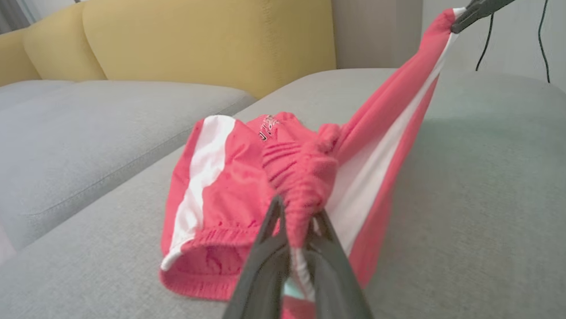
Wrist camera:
The garment seen at (237, 176) appears at a camera distance of 26.1 cm.
Relative to the camera, point (326, 33) sits at a depth of 83.7 cm.
From the viewpoint of this photo, point (23, 75) is 201.2 cm away.
Point (148, 34) appears at a camera distance of 98.3 cm.
Measured from the camera, point (160, 290) is 19.4 cm away.
